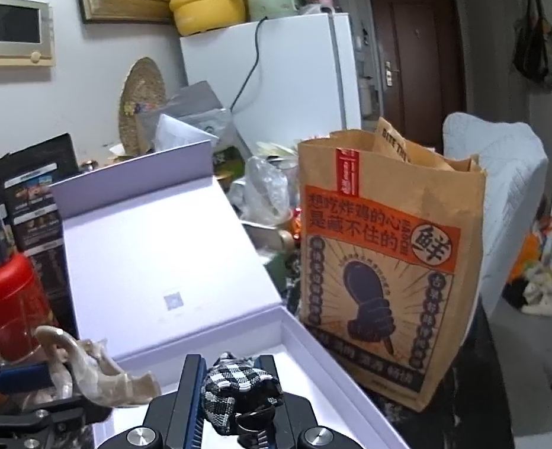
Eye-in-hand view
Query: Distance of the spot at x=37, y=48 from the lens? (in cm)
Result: 55.9 centimeters.
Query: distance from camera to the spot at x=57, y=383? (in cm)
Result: About 17.0 centimeters from the camera.
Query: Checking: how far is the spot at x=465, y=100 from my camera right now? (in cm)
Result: The depth is 327.9 centimeters.
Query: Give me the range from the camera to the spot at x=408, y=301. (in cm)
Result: Maybe 28.0 centimeters.
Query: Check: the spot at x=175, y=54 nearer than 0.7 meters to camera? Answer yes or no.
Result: no
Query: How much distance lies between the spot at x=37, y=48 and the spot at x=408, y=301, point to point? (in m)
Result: Around 0.772 meters, point to point.
